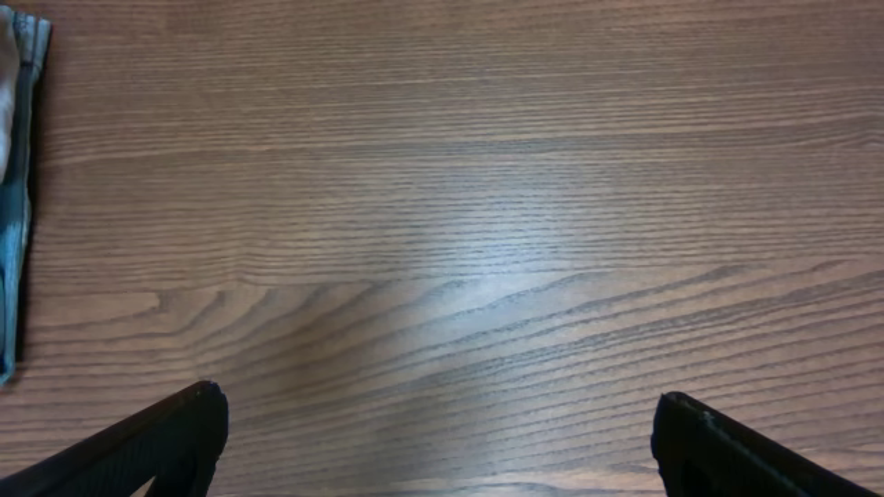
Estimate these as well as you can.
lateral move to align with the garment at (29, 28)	left 26.0cm
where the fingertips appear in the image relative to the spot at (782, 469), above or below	above
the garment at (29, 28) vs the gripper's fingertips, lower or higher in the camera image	higher
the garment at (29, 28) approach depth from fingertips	24.2cm
